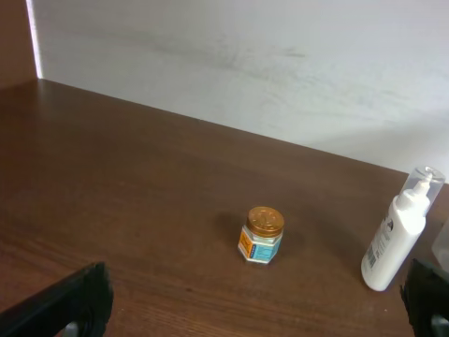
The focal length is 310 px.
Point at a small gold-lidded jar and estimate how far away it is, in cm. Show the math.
Pixel: (261, 235)
Endpoints: (254, 261), (268, 207)
Apparent size = sqrt((268 - 254)^2 + (261 - 207)^2) = 56 px
Real size ≈ 5.9 cm
Depth = focal length * real size / apparent size = 310 * 5.9 / 56 = 32.7 cm
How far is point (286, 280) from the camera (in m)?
0.320
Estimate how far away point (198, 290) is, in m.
0.288
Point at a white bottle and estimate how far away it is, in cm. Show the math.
Pixel: (402, 225)
Endpoints: (384, 219), (417, 236)
Apparent size = sqrt((417 - 384)^2 + (236 - 219)^2) = 37 px
Real size ≈ 3.5 cm
Depth = focal length * real size / apparent size = 310 * 3.5 / 37 = 29.3 cm
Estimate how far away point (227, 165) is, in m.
0.504
